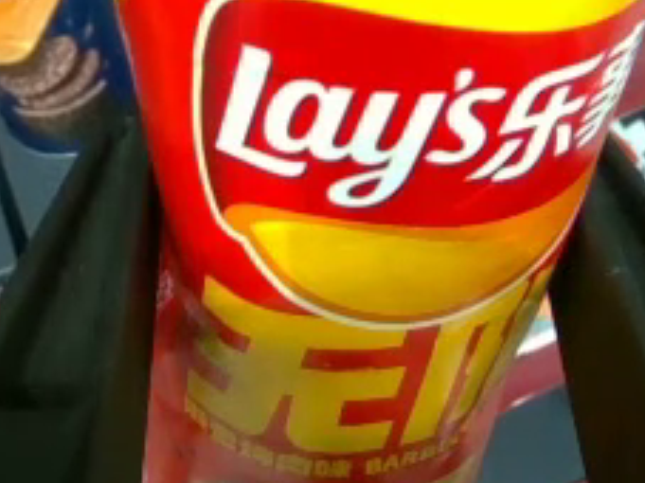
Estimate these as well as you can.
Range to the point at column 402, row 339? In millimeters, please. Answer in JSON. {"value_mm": 94}
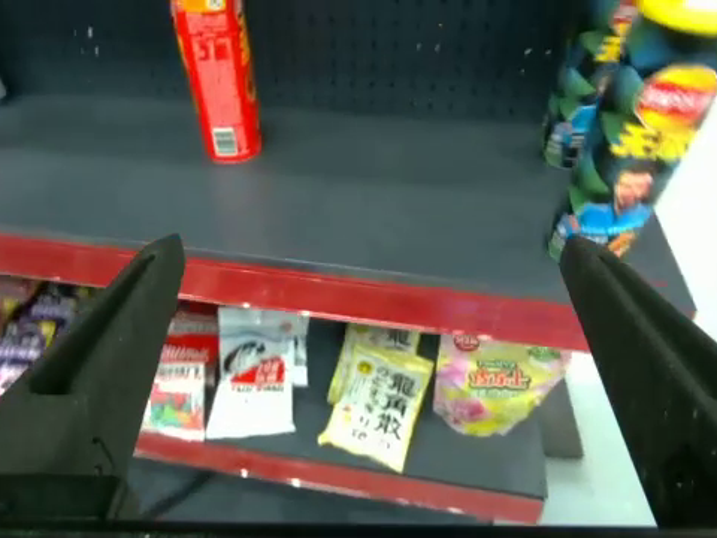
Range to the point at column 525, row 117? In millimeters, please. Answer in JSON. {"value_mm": 615}
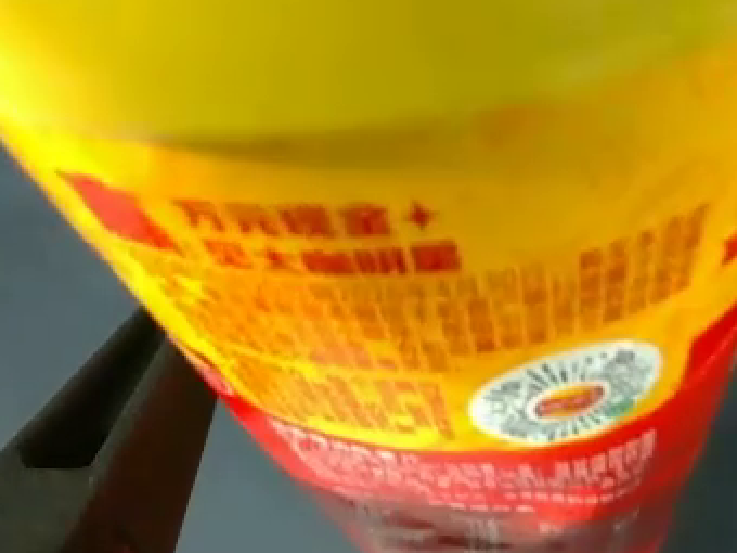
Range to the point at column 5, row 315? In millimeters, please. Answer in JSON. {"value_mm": 309}
